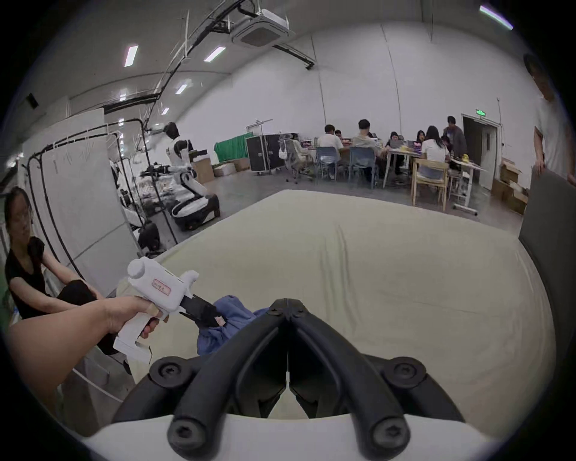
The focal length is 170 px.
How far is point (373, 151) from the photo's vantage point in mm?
2417

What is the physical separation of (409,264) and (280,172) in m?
5.331

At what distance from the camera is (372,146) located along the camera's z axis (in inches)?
92.24

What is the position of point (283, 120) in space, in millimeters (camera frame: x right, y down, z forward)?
(-184, -4363, 5834)

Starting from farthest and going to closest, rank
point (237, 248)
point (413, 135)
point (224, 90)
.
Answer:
point (224, 90) > point (413, 135) > point (237, 248)

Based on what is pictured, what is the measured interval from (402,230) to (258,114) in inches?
304.43

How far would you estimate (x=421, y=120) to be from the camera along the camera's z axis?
10.420ft

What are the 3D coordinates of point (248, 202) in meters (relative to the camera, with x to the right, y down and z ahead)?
(-0.731, -0.539, 3.107)

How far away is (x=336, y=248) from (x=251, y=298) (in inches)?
14.58

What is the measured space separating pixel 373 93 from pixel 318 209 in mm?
5302

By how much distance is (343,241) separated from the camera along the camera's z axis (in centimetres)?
68.9

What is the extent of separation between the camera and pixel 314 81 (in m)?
4.343

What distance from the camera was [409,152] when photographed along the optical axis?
2351 mm

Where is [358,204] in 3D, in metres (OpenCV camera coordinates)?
(0.452, -0.172, 1.028)

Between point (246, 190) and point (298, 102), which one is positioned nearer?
point (246, 190)

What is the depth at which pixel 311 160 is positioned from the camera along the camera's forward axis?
3.727m

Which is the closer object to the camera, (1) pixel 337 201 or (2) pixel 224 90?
(1) pixel 337 201

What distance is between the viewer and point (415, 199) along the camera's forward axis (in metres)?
2.349

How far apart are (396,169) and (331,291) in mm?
4317

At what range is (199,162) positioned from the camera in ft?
18.604

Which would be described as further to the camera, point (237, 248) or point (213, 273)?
point (237, 248)

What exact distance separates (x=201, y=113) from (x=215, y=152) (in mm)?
2553

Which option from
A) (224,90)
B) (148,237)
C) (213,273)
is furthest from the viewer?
(224,90)
